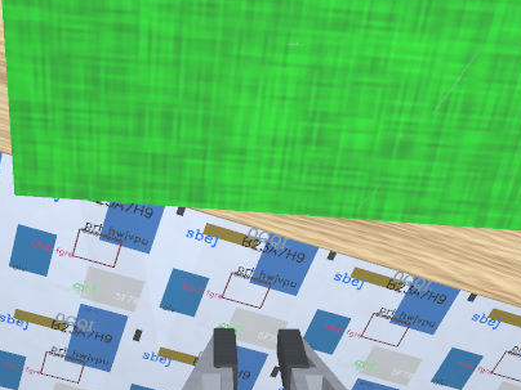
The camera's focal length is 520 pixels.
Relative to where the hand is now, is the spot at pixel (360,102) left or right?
right
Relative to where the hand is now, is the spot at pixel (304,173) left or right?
right
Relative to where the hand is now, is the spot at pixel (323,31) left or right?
right
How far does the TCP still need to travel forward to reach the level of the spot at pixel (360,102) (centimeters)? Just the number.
16.0
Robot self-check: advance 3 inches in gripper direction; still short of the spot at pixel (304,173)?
yes
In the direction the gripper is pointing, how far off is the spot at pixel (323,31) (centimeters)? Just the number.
15.8
